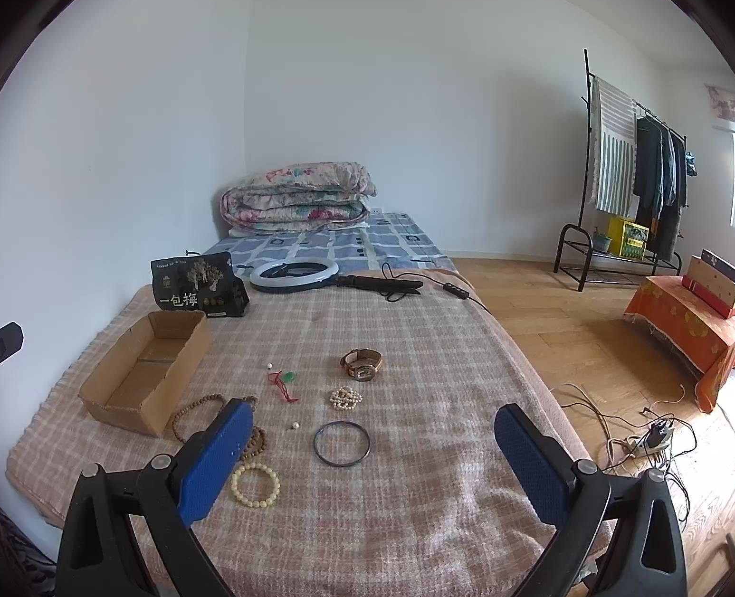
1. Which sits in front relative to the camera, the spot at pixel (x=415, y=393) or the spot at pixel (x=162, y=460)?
spot at pixel (x=162, y=460)
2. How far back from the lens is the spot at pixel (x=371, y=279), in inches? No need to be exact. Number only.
28
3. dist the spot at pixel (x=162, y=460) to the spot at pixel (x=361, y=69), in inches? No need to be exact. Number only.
79
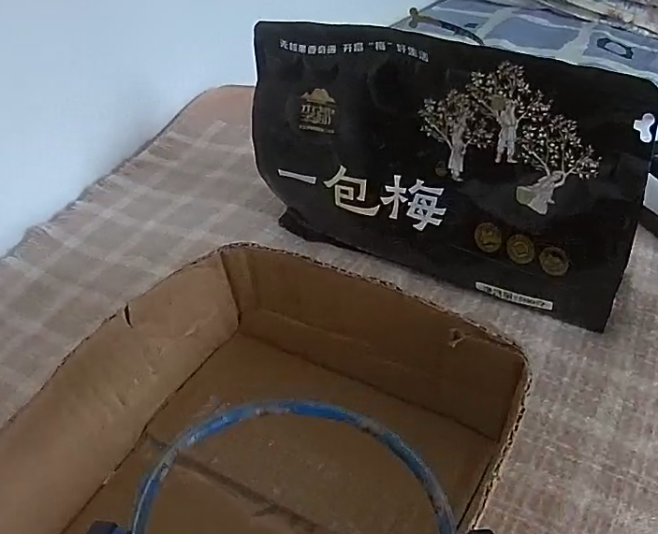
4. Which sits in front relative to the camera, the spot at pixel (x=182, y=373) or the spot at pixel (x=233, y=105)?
spot at pixel (x=182, y=373)
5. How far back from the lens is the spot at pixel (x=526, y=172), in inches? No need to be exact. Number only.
11
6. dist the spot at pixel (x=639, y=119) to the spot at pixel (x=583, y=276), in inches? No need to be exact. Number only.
4
